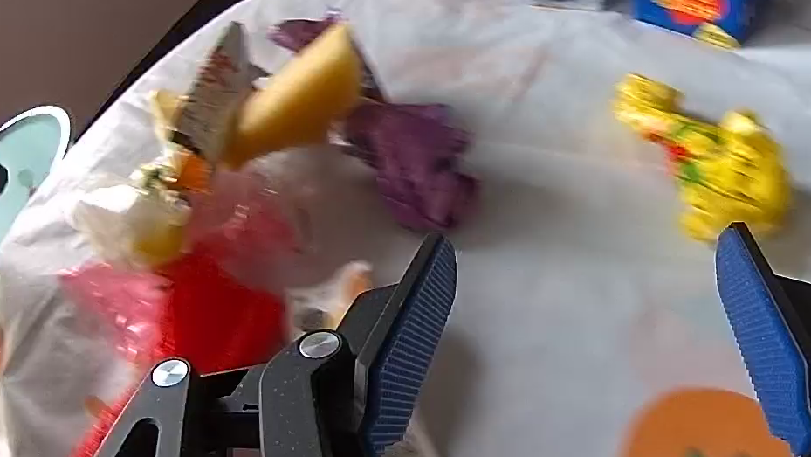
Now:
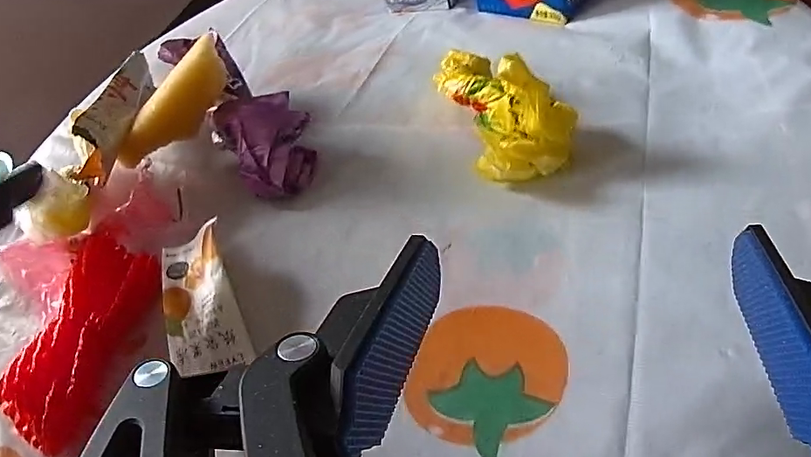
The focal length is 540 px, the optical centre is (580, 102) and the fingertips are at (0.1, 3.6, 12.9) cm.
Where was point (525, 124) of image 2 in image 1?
[752, 189]
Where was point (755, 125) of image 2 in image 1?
out of view
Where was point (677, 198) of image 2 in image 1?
out of view
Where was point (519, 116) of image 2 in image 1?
[748, 180]
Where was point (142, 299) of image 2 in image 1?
[263, 349]
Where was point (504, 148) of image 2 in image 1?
[721, 208]
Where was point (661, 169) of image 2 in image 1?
out of view
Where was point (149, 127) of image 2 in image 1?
[264, 128]
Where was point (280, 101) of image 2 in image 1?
[435, 115]
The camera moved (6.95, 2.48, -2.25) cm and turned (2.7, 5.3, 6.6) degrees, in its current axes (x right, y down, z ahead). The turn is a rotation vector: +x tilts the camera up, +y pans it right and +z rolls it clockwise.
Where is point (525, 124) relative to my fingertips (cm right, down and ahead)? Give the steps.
In image 1: (752, 189)
Lens distortion: small
With the camera's turn undone = (752, 189) rotated by (-2.7, -5.3, -6.6) degrees = (710, 195)
Shift in x = 710 - 525 = 185 px
Pixels from centre = 710 - 580 = 130 px
Depth = (focal length · move right - pixels from centre · move ahead) / shift = (540 · 6.95 - 130 · (-2.25)) / 185 = (3753 - (-292.5)) / 185 = 4045.5 / 185 = 21.9 cm
Right of the camera = (x - centre x) · depth / focal length = (525 - 580) · 21.9 / 540 = -2.2 cm
Down from the camera = (y - centre y) · depth / focal length = (124 - 102) · 21.9 / 540 = 0.9 cm
Offset = (right, down, depth) - fingertips = (-2.2, 0.9, 21.9) - (0.1, 3.6, 12.9) = (-2.3, -2.7, 9.0) cm
Is that point where the fingertips would close? no
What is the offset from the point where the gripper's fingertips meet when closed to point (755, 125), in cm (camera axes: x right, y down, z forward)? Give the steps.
In image 1: out of view, so can't triangulate
Estimated depth ≈ 23.5 cm
Right of the camera ≈ 7.9 cm
Down from the camera ≈ 1.0 cm
Offset = (right, down, depth) - fingertips = (7.9, 1.0, 23.5) - (0.1, 3.6, 12.9) = (7.8, -2.6, 10.6) cm
Is that point where the fingertips would close? no
